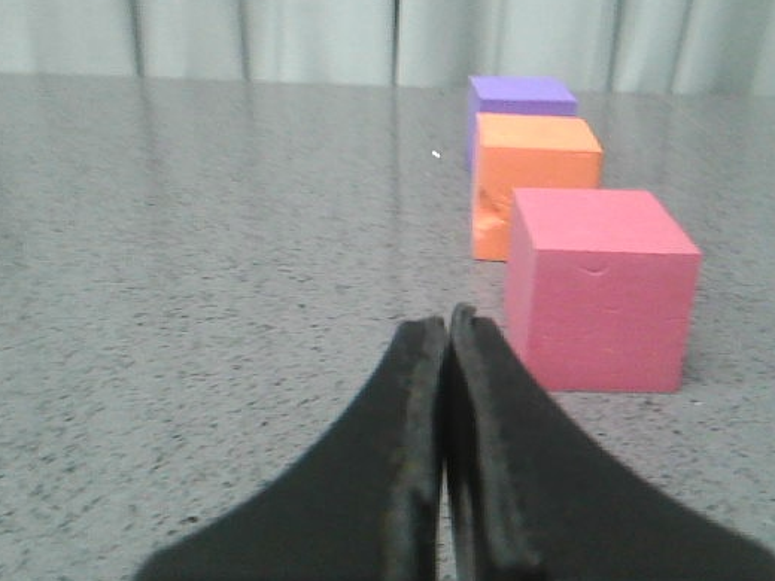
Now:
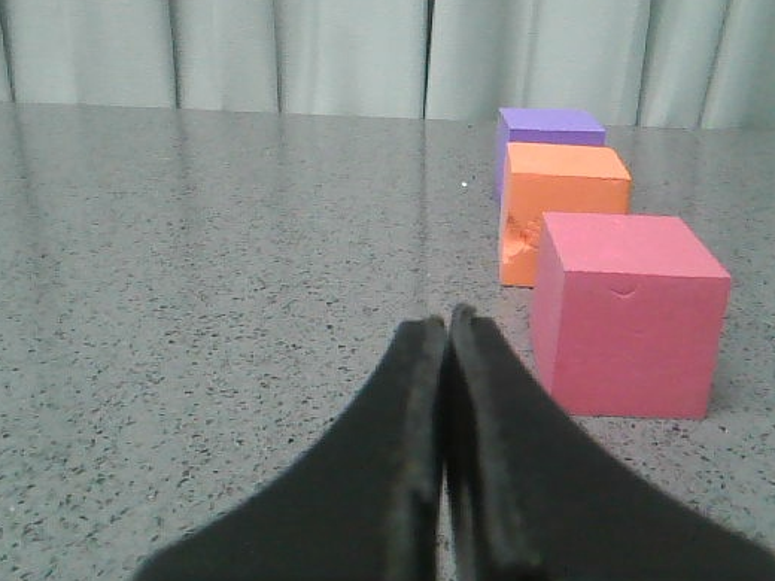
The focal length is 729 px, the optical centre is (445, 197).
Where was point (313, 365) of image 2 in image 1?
[286, 346]
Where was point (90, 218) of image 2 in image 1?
[52, 195]
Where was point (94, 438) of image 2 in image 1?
[64, 426]
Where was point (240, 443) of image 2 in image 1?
[213, 427]
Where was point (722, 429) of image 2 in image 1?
[693, 402]
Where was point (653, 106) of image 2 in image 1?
[625, 70]
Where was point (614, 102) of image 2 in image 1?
[587, 68]
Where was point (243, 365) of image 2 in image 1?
[215, 347]
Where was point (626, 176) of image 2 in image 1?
[597, 149]
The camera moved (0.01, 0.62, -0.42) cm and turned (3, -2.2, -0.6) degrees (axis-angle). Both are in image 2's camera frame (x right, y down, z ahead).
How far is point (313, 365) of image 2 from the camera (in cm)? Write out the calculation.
Same point in image 1: (286, 346)
Lens distortion: small
With the camera's turn undone = (286, 346) rotated by (-3, 2.2, 0.6) degrees = (312, 383)
Shift in y = 383 − 365 = 18 px
Pixels from centre = 383 − 197 = 186 px
Depth = (focal length × move down − pixels from centre × move ahead) ÷ shift = (729 × 0.62 − 186 × (-0.42)) ÷ 18 = (451.98 − (-78.12)) ÷ 18 = 530.1 ÷ 18 = 29.5 cm
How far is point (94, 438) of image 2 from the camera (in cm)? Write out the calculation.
Same point in image 1: (64, 426)
Lens distortion: small
With the camera's turn undone = (64, 426) rotated by (-3, 2.2, 0.6) degrees = (90, 460)
Shift in y = 460 − 438 = 22 px
Pixels from centre = 460 − 197 = 263 px
Depth = (focal length × move down − pixels from centre × move ahead) ÷ shift = (729 × 0.62 − 263 × (-0.42)) ÷ 22 = (451.98 − (-110.46)) ÷ 22 = 562.44 ÷ 22 = 25.6 cm
